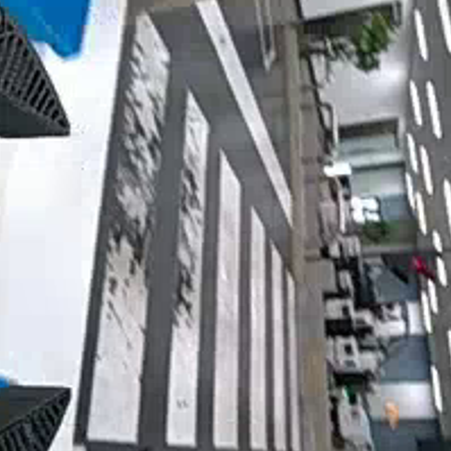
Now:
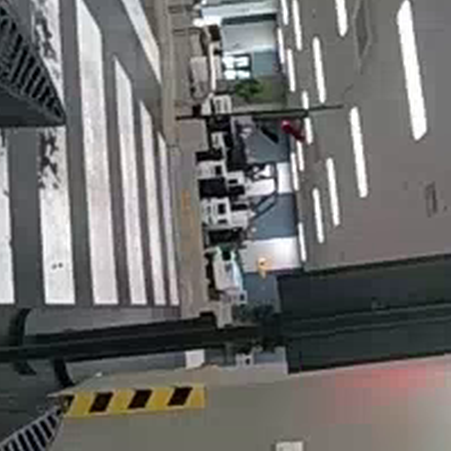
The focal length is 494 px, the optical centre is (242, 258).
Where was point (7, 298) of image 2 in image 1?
[131, 436]
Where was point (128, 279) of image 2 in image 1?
[249, 422]
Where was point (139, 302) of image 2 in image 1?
[259, 448]
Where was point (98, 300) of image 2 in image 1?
[218, 443]
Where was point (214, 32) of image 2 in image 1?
[343, 181]
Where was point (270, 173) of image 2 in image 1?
[400, 313]
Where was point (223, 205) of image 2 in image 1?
[350, 345]
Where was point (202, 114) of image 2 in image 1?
[331, 255]
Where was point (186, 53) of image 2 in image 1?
[316, 198]
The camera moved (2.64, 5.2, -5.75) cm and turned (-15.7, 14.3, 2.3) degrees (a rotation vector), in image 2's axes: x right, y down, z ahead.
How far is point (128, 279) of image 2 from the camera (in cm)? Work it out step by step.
Same point in image 1: (249, 422)
Lens distortion: small
Corrected for the turn = (249, 422) rotated by (15.7, -14.3, -2.3) degrees = (129, 285)
Disparity in y = 285 - 279 = 6 px, too small to triangulate
Depth ≈ 430.3 cm
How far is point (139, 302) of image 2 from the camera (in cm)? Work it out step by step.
Same point in image 1: (259, 448)
Lens distortion: small
Corrected for the turn = (259, 448) rotated by (15.7, -14.3, -2.3) degrees = (141, 308)
Disparity in y = 308 - 302 = 6 px, too small to triangulate
Depth ≈ 461.5 cm
